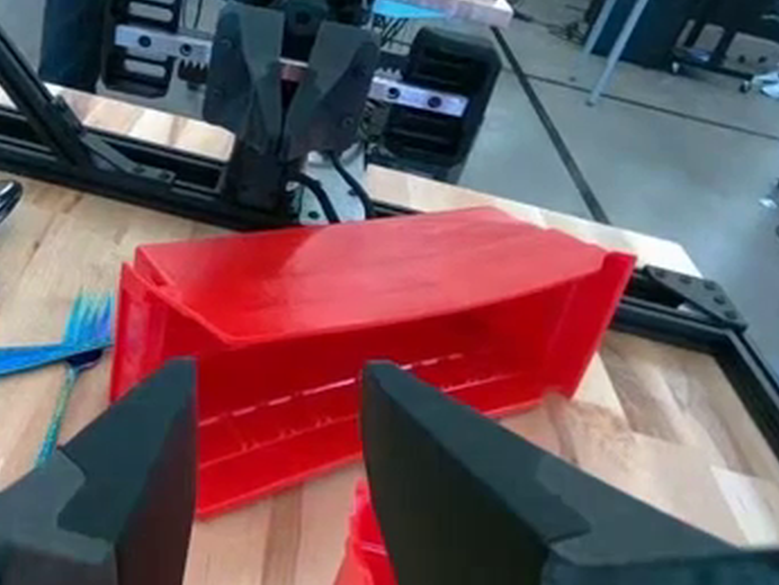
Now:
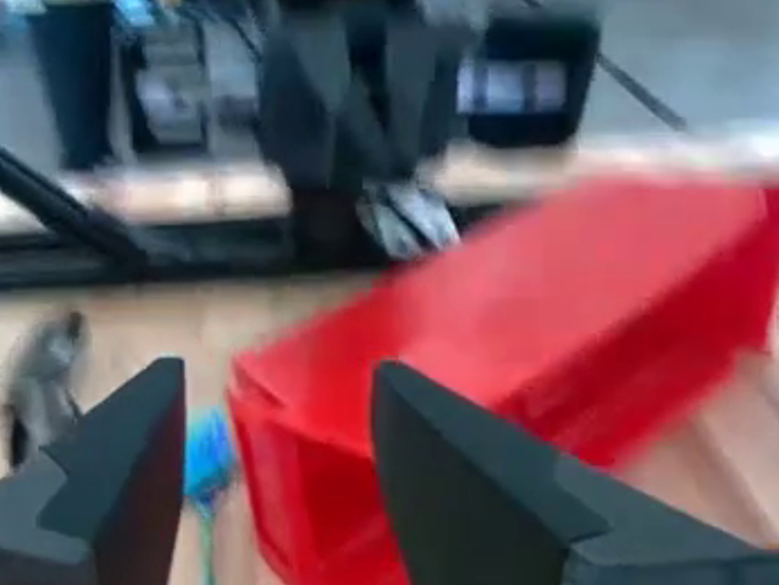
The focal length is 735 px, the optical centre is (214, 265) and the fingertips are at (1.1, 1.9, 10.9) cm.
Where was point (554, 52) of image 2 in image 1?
[457, 85]
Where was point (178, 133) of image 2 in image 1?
[143, 66]
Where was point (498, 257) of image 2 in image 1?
[377, 237]
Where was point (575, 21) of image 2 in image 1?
[479, 57]
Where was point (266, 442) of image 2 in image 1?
[143, 309]
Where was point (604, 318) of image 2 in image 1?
[438, 305]
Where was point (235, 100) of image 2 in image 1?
[192, 51]
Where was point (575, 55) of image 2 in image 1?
[475, 92]
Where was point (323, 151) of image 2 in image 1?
[243, 113]
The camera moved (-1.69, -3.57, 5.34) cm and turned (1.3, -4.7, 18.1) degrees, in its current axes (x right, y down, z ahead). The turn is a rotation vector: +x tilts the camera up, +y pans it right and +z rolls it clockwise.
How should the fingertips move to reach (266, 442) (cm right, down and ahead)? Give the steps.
Match in image 1: (143, 309)
Lens distortion: small
Without the rotation = (143, 309) rotated by (-1.3, 4.7, -18.1) degrees = (222, 336)
Parallax in y = 336 − 442 = -106 px
Pixels from centre = 336 − 265 = 71 px
Depth = (focal length × move down − pixels from centre × move ahead) / parallax = (735 × (-3.57) − 71 × 5.34) / (-106) = (-2623.95 − 379.14) / (-106) = -3003.09 / (-106) = 28.3 cm
Right of the camera = (x − centre x) × depth / focal length = (266 − 214) × 28.3 / 735 = 2.0 cm
Down from the camera = (y − centre y) × depth / focal length = (442 − 265) × 28.3 / 735 = 6.8 cm
From the fingertips = (right, down, depth) − fingertips = (2.0, 6.8, 28.3) − (1.1, 1.9, 10.9) = (0.9, 4.9, 17.4) cm
Between the fingers? no
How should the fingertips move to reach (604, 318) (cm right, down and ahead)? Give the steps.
Match in image 1: (438, 305)
Lens distortion: small
Without the rotation = (438, 305) rotated by (-1.3, 4.7, -18.1) degrees = (509, 240)
Parallax in x = 509 − 604 = -95 px
Pixels from centre = 509 − 214 = 295 px
Depth = (focal length × move right − pixels from centre × move ahead) / parallax = (735 × (-1.69) − 295 × 5.34) / (-95) = (-1242.15 − 1575.3) / (-95) = -2817.45 / (-95) = 29.7 cm
Right of the camera = (x − centre x) × depth / focal length = (604 − 214) × 29.7 / 735 = 15.8 cm
Down from the camera = (y − centre y) × depth / focal length = (318 − 265) × 29.7 / 735 = 2.1 cm
From the fingertips = (right, down, depth) − fingertips = (15.8, 2.1, 29.7) − (1.1, 1.9, 10.9) = (14.7, 0.2, 18.8) cm
Between the fingers? no
